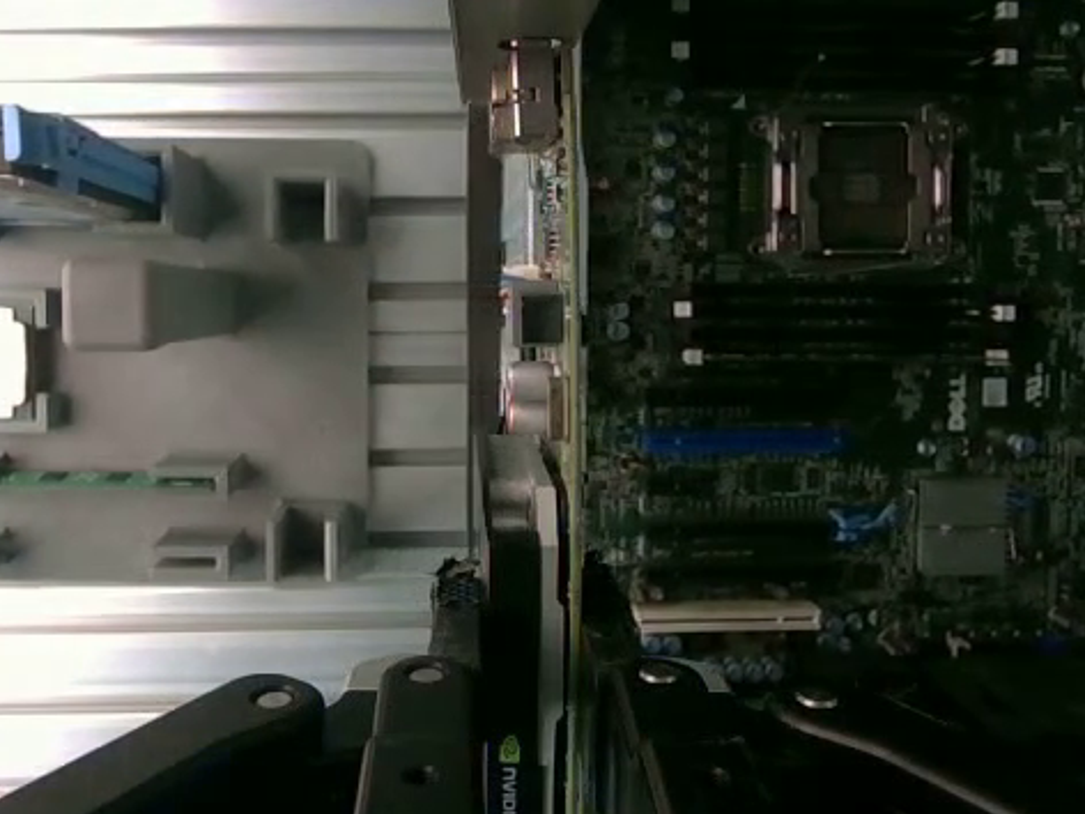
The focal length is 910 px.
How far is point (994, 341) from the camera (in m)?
0.41
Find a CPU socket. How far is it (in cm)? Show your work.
Pixel: (858, 173)
Opposite edges: (772, 185), (951, 182)
Apparent size = √((951 − 772)² + (185 − 182)²) = 179 px
True size ≈ 8.4 cm
Depth = focal length × true size / apparent size = 910 × 8.4 / 179 = 42.7 cm
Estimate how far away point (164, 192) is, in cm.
38.2
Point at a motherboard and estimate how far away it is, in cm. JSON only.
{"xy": [867, 233], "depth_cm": 41.4}
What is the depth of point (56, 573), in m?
0.42
